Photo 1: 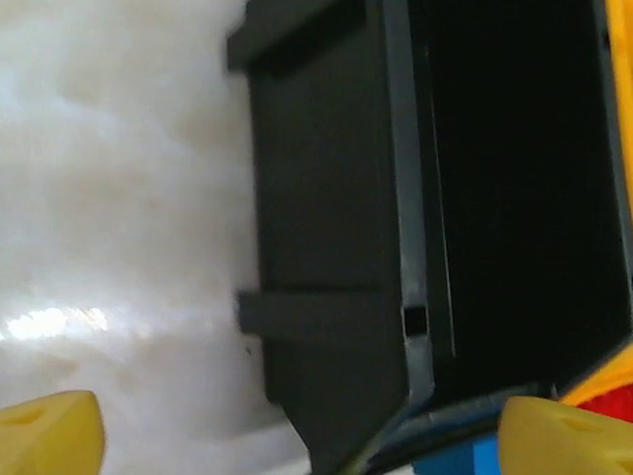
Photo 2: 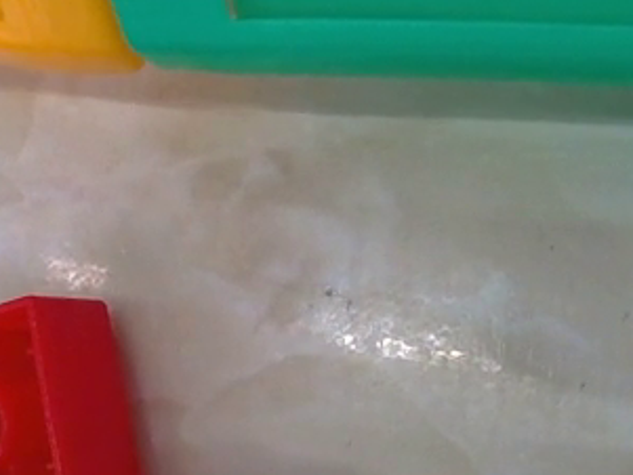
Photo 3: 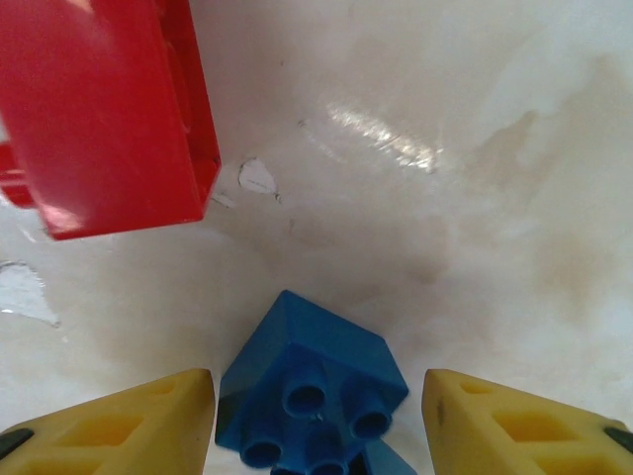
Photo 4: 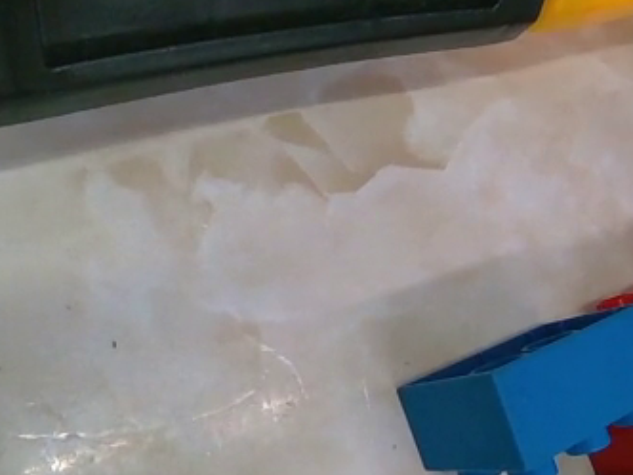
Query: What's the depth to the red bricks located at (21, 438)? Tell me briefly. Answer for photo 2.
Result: It's roughly 12 cm from the lens.
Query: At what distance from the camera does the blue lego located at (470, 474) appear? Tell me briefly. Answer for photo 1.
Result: 20 cm, roughly.
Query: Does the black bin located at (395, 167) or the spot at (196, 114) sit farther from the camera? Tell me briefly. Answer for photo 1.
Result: It would be the spot at (196, 114).
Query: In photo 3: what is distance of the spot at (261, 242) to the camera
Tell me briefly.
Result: It's about 9 cm away.
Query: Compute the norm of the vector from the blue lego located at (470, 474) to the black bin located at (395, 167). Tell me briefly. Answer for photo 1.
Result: I get 14 cm.
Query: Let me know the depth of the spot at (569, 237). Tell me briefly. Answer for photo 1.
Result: Roughly 21 cm.
